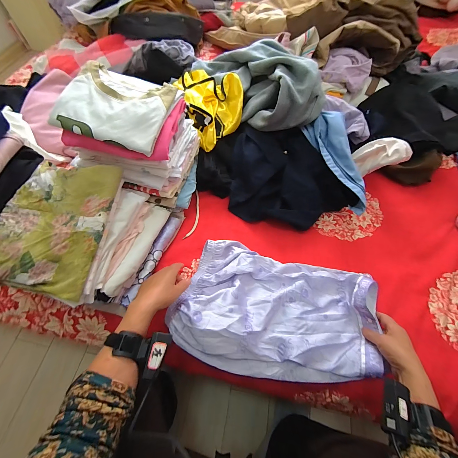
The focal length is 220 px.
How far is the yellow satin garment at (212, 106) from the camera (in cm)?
69.0
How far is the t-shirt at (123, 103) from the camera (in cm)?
45.4
